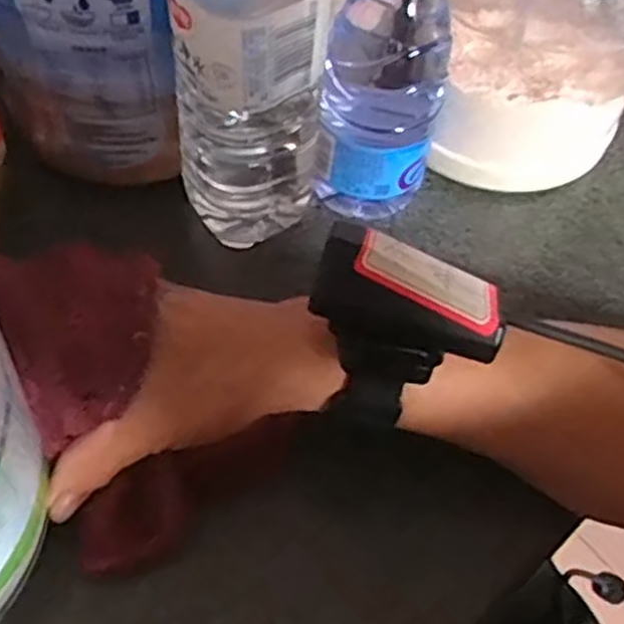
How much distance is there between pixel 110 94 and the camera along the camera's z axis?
0.374 meters

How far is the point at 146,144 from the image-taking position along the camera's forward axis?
405 mm

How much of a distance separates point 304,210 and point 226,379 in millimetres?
159

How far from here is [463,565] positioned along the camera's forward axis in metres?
0.346

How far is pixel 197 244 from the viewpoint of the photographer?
439mm

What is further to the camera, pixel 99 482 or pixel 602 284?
pixel 602 284

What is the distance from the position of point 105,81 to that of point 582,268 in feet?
0.872

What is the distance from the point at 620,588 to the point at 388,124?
1.275ft

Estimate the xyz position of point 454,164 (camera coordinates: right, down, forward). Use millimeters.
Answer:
(80, -83, 441)

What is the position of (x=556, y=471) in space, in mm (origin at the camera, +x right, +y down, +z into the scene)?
(101, 66, 341)

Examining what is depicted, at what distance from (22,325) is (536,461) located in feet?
0.704

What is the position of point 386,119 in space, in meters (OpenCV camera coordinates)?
(0.037, -0.096, 0.385)

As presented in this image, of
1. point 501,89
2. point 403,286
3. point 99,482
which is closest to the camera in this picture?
point 403,286

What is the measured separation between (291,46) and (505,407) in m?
0.171

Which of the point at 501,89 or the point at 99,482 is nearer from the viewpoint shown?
the point at 99,482

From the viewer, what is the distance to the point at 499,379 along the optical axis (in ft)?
1.062

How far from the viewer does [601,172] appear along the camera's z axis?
1.540 ft

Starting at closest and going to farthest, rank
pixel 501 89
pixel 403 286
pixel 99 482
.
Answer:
pixel 403 286 → pixel 99 482 → pixel 501 89

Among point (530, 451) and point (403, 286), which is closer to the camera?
point (403, 286)

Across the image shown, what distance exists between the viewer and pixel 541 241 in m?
0.437

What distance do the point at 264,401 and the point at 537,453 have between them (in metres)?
0.117

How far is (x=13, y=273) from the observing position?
0.298m

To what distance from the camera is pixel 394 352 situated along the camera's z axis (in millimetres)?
294
